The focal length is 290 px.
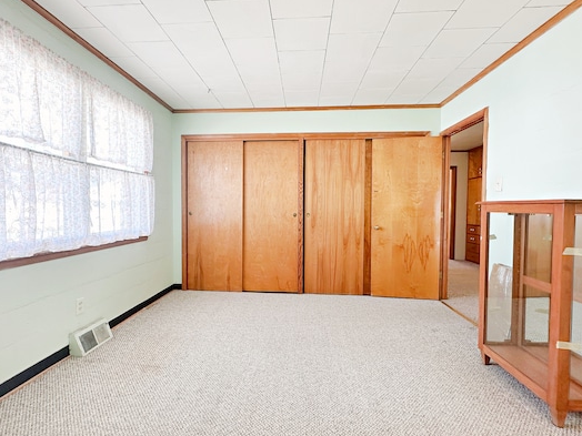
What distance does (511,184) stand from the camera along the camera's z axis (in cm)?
250

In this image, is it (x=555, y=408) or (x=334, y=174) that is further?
(x=334, y=174)

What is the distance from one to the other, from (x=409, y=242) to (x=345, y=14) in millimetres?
2620

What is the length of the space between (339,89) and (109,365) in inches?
128

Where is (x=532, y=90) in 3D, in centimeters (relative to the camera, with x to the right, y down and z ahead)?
(178, -95, 224)

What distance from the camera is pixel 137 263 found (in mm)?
2984

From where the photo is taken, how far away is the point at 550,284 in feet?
5.29

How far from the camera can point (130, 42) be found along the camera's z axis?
2210 millimetres

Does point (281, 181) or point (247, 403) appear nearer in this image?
point (247, 403)

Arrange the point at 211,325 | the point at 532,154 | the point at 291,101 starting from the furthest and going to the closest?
the point at 291,101 > the point at 211,325 > the point at 532,154

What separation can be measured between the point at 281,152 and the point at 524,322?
2.90 meters

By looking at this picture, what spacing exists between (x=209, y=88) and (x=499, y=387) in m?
3.51

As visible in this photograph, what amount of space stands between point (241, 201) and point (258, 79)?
1.50 m

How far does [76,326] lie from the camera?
2151 millimetres

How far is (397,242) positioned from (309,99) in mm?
2050

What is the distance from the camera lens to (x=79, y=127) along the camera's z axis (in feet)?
6.78

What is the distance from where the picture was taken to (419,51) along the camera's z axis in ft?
7.99

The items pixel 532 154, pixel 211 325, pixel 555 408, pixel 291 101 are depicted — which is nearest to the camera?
pixel 555 408

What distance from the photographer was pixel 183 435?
1.38m

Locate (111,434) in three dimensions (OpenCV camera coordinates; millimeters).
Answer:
(-870, 1045, 1363)

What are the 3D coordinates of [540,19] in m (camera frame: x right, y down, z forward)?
(1.67, -1.34, 2.04)

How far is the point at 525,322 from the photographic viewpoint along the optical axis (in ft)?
6.37

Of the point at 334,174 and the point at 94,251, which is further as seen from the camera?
the point at 334,174
